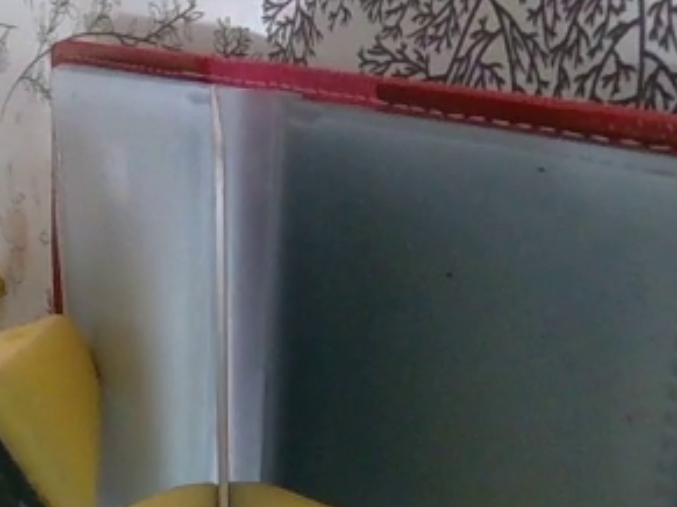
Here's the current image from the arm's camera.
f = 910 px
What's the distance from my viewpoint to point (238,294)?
4.5 inches

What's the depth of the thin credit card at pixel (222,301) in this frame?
4.6 inches

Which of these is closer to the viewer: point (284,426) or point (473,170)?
point (473,170)

